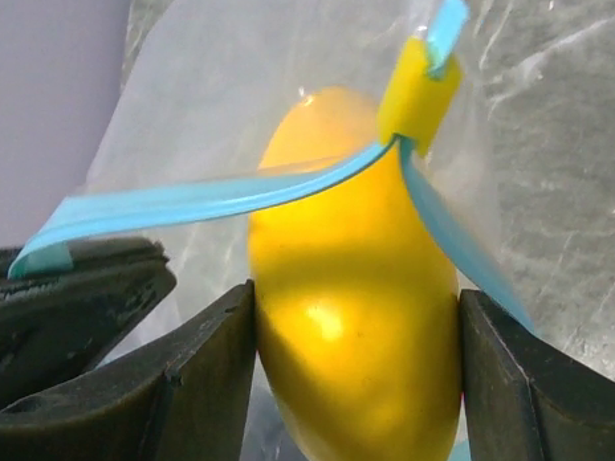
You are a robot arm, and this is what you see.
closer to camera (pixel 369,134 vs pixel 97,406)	Pixel 97,406.
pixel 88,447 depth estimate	65 mm.
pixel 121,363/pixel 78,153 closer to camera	Pixel 121,363.
